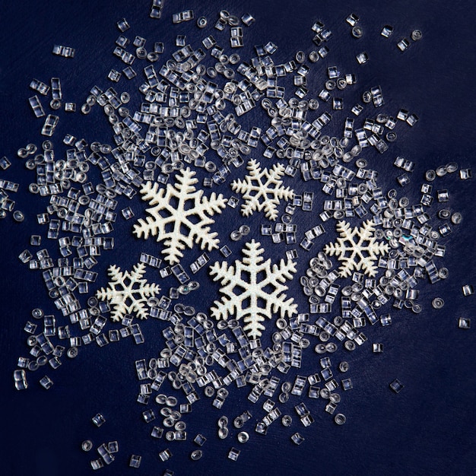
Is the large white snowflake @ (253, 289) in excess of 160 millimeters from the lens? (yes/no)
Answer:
Yes
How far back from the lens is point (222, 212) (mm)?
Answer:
Depth: 207 millimeters.
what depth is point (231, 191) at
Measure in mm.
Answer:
Depth: 207 millimeters.
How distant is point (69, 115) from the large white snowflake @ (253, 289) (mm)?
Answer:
60 millimeters or so.
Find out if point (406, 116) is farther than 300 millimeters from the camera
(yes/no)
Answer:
No
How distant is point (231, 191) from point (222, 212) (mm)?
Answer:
Straight line: 5 millimeters.
